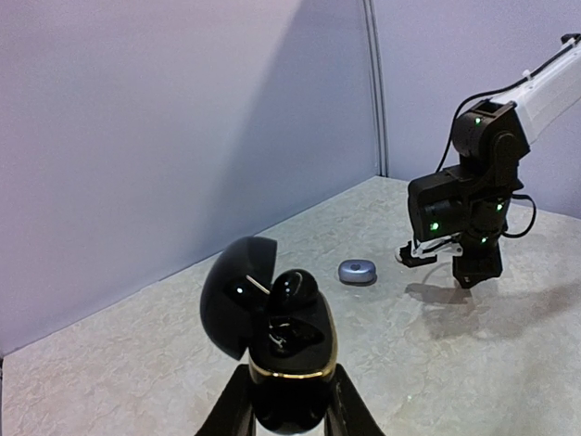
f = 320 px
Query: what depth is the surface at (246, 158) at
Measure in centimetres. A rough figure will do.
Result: 69
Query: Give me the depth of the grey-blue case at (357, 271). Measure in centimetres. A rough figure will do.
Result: 50
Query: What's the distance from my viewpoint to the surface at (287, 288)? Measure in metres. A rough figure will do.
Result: 0.08
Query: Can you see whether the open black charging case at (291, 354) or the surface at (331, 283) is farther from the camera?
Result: surface at (331, 283)
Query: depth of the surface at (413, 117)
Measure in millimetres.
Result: 894
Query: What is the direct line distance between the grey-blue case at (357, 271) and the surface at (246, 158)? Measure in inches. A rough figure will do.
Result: 14
